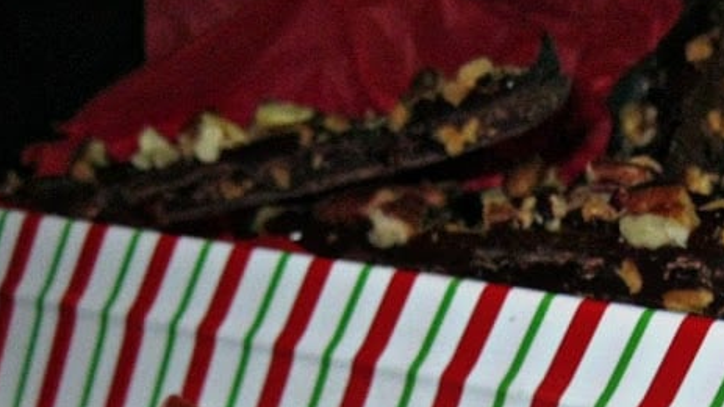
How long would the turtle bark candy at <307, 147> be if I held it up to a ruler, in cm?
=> 9.6
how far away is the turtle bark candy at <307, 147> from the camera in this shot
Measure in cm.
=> 40.4
